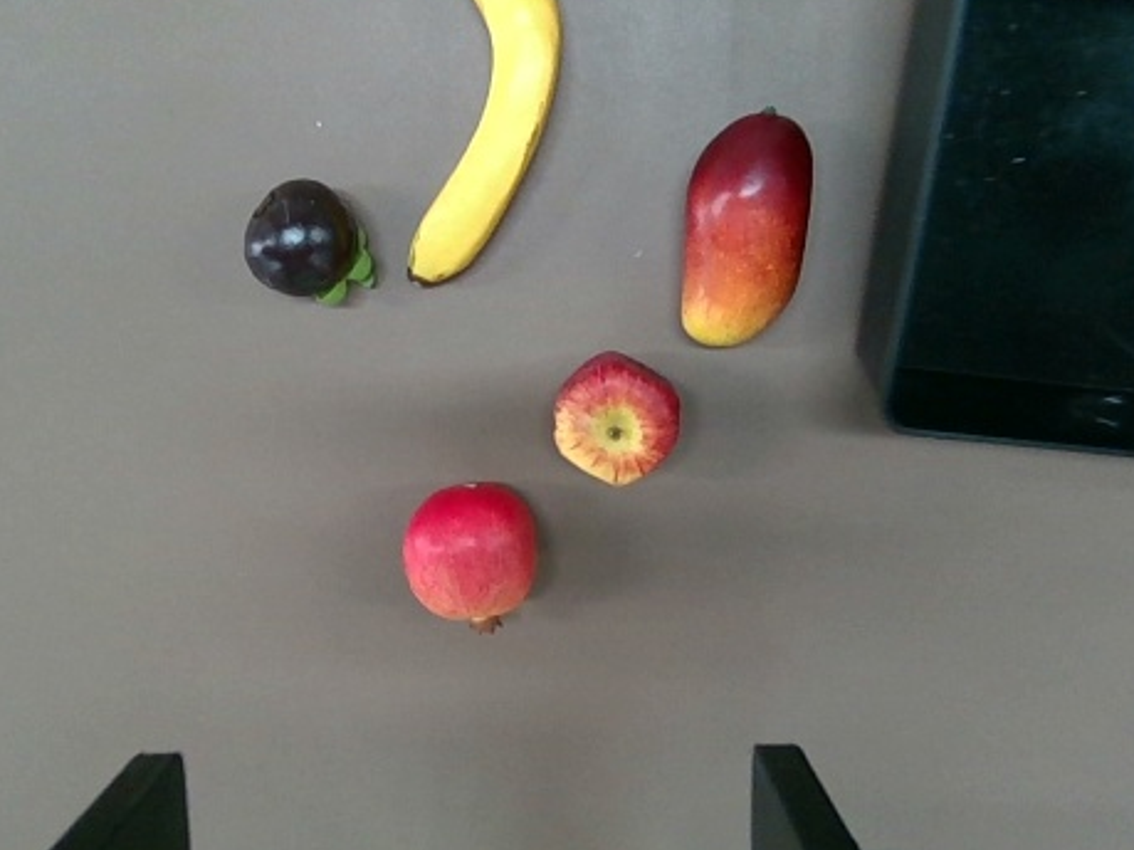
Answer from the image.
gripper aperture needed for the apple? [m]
~0.07m
